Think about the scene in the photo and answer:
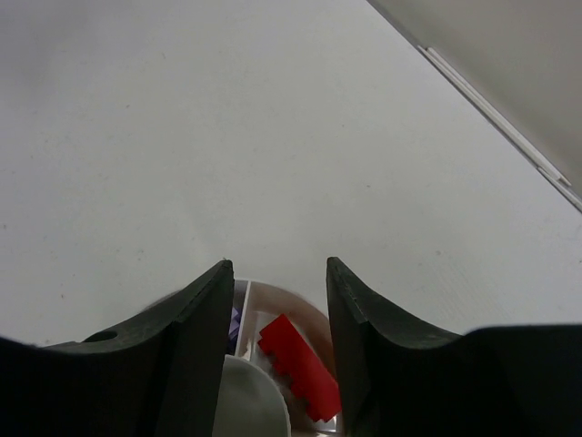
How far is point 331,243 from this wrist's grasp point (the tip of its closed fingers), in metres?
0.167

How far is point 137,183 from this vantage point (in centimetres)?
33.2

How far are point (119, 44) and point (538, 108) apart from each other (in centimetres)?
47.1

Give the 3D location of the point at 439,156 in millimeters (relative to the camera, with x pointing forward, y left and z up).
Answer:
(359, -147, 65)

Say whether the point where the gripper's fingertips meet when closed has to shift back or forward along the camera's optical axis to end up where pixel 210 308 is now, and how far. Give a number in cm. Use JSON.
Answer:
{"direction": "back", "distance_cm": 4.0}

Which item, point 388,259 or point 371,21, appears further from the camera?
point 371,21

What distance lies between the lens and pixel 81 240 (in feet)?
1.002

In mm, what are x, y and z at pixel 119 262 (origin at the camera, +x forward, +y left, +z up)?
(298, 144, -34)

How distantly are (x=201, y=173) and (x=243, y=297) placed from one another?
0.579ft

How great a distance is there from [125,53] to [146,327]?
1.395ft

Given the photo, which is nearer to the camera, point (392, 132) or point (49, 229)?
point (49, 229)

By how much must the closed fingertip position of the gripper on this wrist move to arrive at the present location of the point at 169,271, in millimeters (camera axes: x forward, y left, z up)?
(146, 96, -22)

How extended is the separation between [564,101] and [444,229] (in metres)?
0.179

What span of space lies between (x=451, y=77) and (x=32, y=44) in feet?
1.608

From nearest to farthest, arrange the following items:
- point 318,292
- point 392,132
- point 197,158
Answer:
point 318,292 → point 197,158 → point 392,132

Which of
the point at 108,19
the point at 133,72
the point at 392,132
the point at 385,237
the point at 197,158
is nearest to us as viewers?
the point at 385,237

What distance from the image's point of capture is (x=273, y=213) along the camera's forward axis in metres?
0.323

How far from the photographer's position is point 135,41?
1.375ft

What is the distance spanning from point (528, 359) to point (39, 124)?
1.456 feet

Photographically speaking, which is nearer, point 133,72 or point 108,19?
point 133,72

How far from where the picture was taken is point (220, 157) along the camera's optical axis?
0.348 m

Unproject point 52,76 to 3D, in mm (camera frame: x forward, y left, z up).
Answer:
(390, 264, 159)

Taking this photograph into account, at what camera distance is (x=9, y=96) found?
37.5 cm

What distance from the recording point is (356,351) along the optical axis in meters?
0.085

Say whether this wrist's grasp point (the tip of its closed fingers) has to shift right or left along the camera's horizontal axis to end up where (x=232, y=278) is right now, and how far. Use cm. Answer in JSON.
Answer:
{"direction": "left", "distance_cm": 1.9}

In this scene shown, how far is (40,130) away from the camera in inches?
14.03

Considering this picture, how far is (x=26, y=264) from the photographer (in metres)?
0.294
